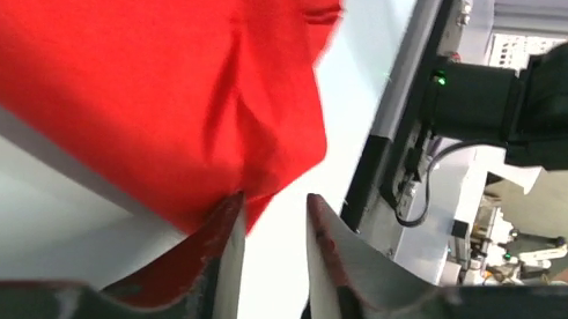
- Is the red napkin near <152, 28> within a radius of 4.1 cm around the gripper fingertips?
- no
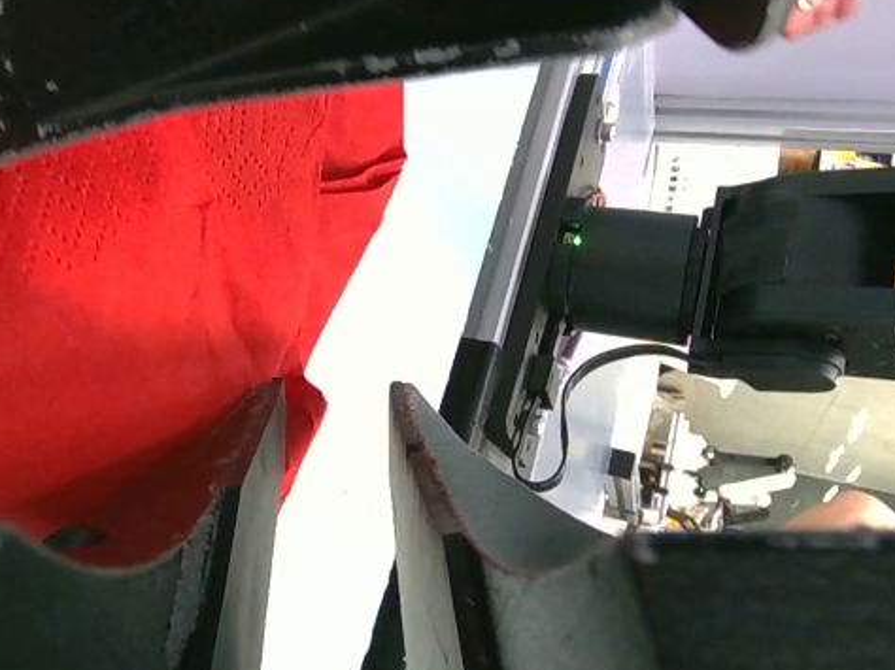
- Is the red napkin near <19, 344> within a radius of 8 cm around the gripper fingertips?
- yes
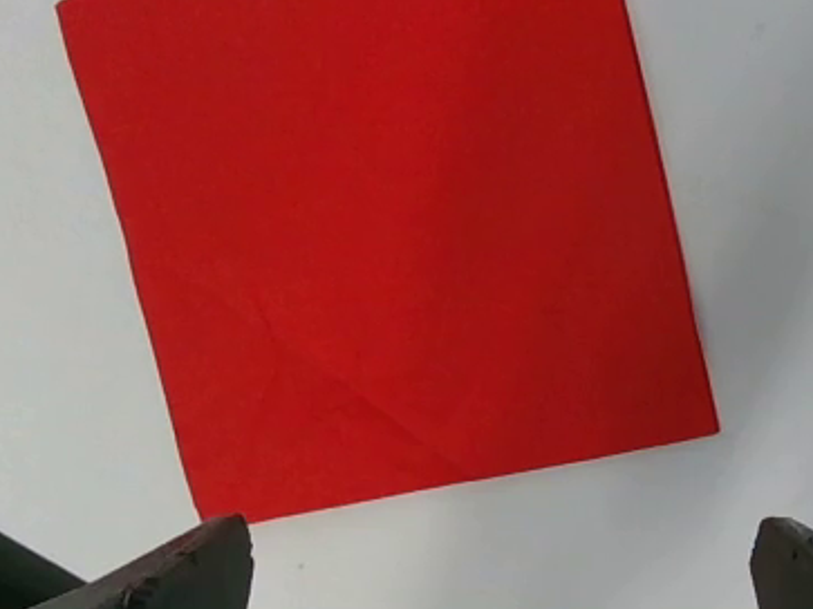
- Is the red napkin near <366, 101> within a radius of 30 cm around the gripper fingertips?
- yes
